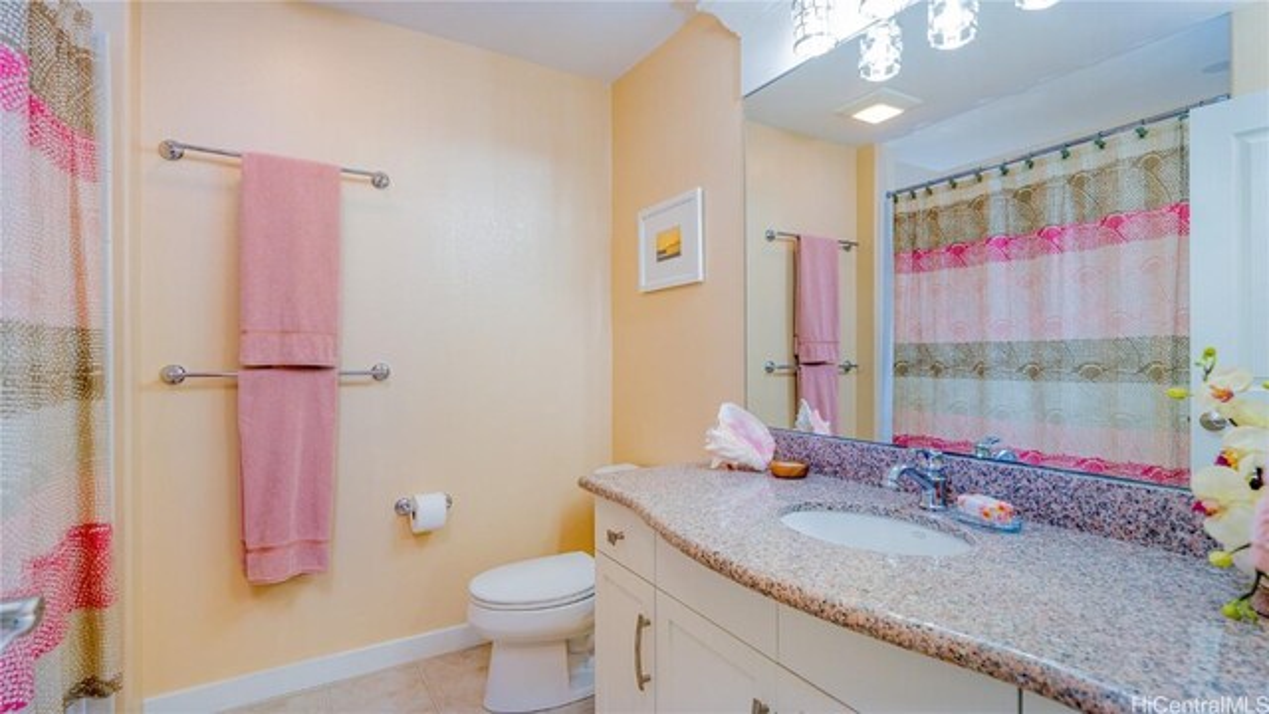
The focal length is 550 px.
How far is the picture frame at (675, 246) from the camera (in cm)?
210.7
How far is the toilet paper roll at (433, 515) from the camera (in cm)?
201.2
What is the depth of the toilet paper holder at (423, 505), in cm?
203.3
